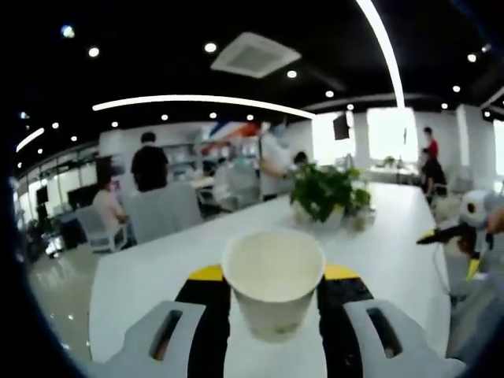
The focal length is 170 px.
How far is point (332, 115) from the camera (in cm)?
499.8
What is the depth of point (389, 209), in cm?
85.8
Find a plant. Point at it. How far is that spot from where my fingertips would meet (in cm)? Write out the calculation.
Where the fingertips would meet: pixel (265, 258), depth: about 12.4 cm
Plant: pixel (323, 188), depth: about 63.6 cm
Ahead = object depth - fingertip depth = 63.6 - 12.4 = 51.2 cm
Right of the fingertips: about 21.8 cm
Down from the fingertips: about -7.1 cm
Distance = sqrt(ahead^2 + right^2 + down^2) = sqrt(51.2^2 + 21.8^2 + (-7.1)^2) = 56.1 cm
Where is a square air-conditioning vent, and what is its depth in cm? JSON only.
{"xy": [253, 55], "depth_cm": 160.9}
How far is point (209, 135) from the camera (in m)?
4.942
